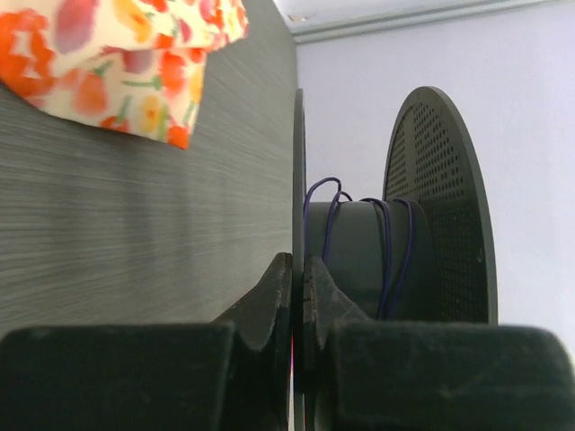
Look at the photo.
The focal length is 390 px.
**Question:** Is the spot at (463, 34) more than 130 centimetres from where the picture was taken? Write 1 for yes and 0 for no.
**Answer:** 0

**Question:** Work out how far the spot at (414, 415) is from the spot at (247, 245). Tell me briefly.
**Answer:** Just about 47.7 centimetres.

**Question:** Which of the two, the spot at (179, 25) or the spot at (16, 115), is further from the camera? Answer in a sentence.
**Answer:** That would be the spot at (179, 25).

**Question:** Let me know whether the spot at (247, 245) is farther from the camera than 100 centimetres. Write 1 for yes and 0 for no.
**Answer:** 0

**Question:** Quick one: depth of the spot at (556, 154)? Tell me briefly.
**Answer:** About 75.0 centimetres from the camera.

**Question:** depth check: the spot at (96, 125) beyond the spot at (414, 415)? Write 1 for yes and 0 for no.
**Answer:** 1

